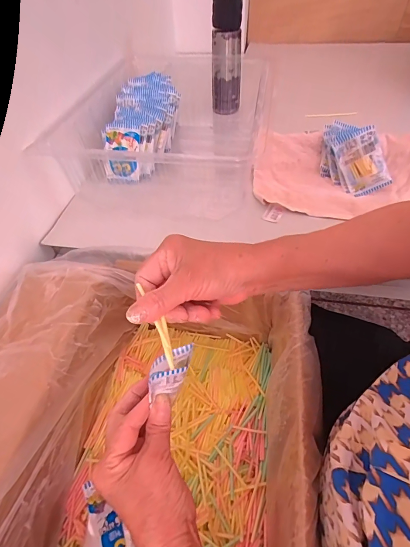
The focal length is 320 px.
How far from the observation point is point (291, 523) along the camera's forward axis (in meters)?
0.270

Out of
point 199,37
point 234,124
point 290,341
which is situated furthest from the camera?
point 199,37

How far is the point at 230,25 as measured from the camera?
2.318ft

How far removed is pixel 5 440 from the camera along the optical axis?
272 millimetres

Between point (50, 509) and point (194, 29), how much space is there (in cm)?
133.5

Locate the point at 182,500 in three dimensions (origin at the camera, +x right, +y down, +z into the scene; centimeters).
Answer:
(-1.8, 18.3, 25.5)

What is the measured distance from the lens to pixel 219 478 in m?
0.414

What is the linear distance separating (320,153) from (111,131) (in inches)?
15.72

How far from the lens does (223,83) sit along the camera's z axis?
0.756m

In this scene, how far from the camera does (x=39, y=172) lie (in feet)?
1.560

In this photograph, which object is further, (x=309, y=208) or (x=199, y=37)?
(x=199, y=37)

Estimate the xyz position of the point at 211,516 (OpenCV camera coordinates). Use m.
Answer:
(0.008, 0.300, 0.389)

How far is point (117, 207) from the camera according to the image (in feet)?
1.861

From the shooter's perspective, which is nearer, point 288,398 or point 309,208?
point 288,398

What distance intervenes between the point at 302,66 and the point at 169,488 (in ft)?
4.498

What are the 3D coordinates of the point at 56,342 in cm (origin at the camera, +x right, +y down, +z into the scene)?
(-16.0, 7.4, 33.8)

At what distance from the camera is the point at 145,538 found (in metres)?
0.233

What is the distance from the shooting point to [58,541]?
0.371 metres

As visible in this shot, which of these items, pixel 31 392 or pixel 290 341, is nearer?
pixel 31 392

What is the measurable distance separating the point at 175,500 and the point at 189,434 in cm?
21.0

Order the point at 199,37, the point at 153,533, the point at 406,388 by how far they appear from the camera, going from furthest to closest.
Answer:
the point at 199,37 → the point at 406,388 → the point at 153,533

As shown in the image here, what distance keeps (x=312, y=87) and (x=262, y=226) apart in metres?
0.948

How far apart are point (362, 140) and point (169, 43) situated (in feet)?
3.051
